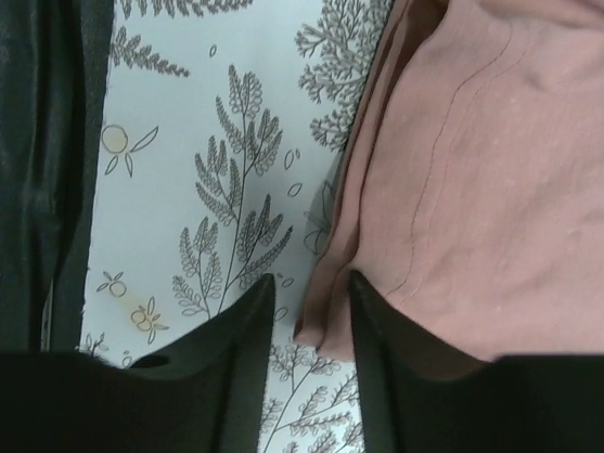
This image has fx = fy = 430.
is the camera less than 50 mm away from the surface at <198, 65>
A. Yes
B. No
B
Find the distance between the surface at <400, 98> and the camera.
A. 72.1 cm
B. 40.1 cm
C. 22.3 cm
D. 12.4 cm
D
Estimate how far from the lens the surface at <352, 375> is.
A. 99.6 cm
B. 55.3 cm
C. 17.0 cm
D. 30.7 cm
C
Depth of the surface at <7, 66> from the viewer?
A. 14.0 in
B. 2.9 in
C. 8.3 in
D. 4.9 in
D
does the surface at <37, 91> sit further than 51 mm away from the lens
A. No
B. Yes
B
